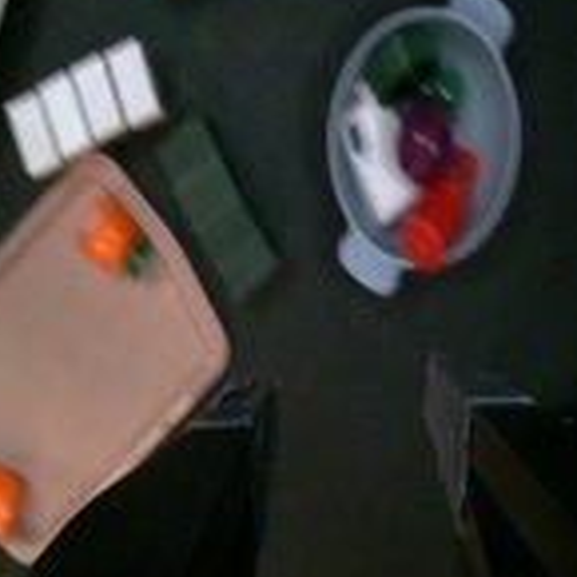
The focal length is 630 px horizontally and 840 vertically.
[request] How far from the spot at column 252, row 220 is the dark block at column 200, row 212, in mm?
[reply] I get 34 mm.
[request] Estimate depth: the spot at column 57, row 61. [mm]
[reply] That's 443 mm.
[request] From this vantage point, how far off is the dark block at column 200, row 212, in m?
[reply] Estimated at 0.417 m.
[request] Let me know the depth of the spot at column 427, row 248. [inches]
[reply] The camera is 15.1 in from the spot at column 427, row 248.
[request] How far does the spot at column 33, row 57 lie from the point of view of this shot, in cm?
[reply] Looks like 44.3 cm.
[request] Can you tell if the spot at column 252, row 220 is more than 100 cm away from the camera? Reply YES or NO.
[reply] NO
